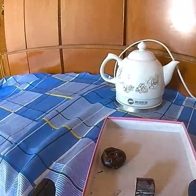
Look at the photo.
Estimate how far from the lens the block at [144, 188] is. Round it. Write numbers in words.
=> Nineteen centimetres
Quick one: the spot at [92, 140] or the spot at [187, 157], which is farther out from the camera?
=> The spot at [92, 140]
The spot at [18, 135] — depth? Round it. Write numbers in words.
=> Thirty-nine centimetres
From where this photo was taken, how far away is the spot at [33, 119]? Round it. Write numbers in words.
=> Forty-seven centimetres
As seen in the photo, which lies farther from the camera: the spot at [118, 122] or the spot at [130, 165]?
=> The spot at [118, 122]
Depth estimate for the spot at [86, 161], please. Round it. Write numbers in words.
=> Twenty-eight centimetres
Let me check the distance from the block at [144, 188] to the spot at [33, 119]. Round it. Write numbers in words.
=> Thirty-nine centimetres
